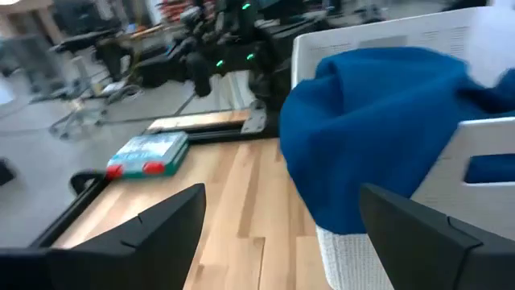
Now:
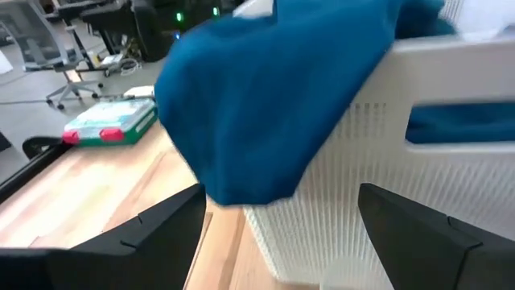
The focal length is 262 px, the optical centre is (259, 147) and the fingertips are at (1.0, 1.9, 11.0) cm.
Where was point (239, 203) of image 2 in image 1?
[352, 233]
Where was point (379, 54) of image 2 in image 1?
[451, 131]
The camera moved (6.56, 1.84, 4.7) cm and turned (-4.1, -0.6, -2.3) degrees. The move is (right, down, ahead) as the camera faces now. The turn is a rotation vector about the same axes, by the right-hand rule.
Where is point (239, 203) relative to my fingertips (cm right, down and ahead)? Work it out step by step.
In image 1: (352, 233)
Lens distortion: small
Corrected for the turn = (352, 233) rotated by (4.1, 0.6, 2.3) degrees = (350, 217)
Disparity in x = 350 − 239 = 111 px
Pixels from centre = 350 − 259 = 91 px
Depth = (focal length × move right − pixels from centre × move ahead) / disparity = (262 × 6.56 − 91 × 4.7) / 111 = (1718.72 − 427.7) / 111 = 1291.02 / 111 = 11.6 cm
Right of the camera = (x − centre x) × depth / focal length = (239 − 259) × 11.6 / 262 = -0.9 cm
Down from the camera = (y − centre y) × depth / focal length = (203 − 147) × 11.6 / 262 = 2.5 cm
Offset = (right, down, depth) − fingertips = (-0.9, 2.5, 11.6) − (1.0, 1.9, 11.0) = (-1.9, 0.6, 0.6) cm
Between the fingers? yes
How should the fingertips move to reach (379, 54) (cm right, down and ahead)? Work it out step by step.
In image 1: (451, 131)
Lens distortion: small
Corrected for the turn = (451, 131) rotated by (4.1, 0.6, 2.3) degrees = (457, 120)
Disparity in x = 457 − 379 = 78 px
Pixels from centre = 457 − 259 = 198 px
Depth = (focal length × move right − pixels from centre × move ahead) / disparity = (262 × 6.56 − 198 × 4.7) / 78 = (1718.72 − 930.6) / 78 = 788.12 / 78 = 10.1 cm
Right of the camera = (x − centre x) × depth / focal length = (379 − 259) × 10.1 / 262 = 4.6 cm
Down from the camera = (y − centre y) × depth / focal length = (54 − 147) × 10.1 / 262 = -3.6 cm
Offset = (right, down, depth) − fingertips = (4.6, -3.6, 10.1) − (1.0, 1.9, 11.0) = (3.6, -5.5, -0.9) cm
Between the fingers? no
